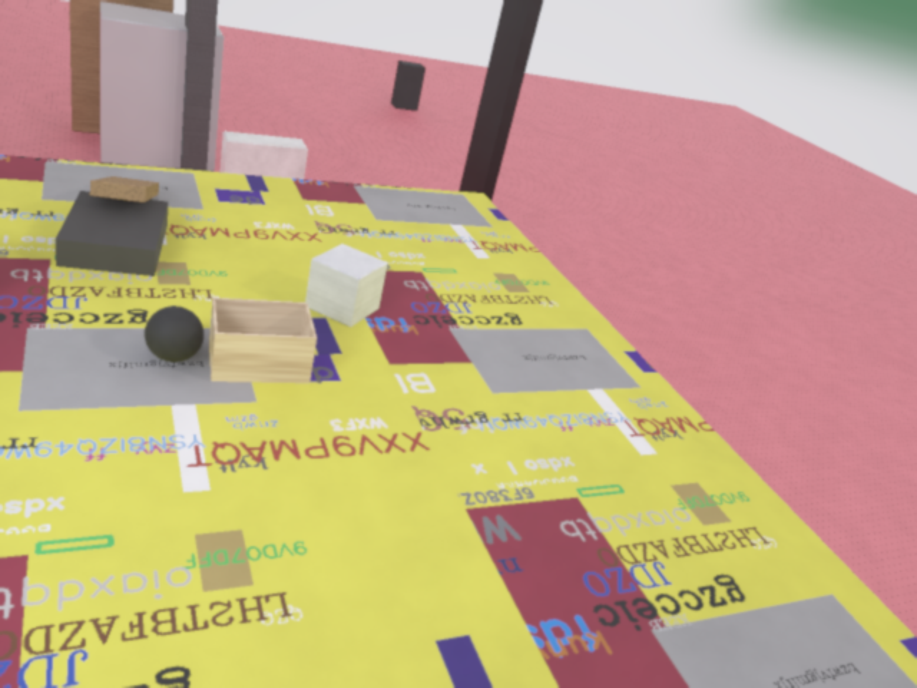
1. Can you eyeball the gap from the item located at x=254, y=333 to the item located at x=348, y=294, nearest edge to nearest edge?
Approximately 5.4 centimeters
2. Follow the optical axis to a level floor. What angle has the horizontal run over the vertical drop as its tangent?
Approximately 61 degrees
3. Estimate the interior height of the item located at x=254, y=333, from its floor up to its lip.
Approximately 3.7 centimeters
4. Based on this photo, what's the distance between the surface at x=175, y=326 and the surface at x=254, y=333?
Approximately 7.0 centimeters
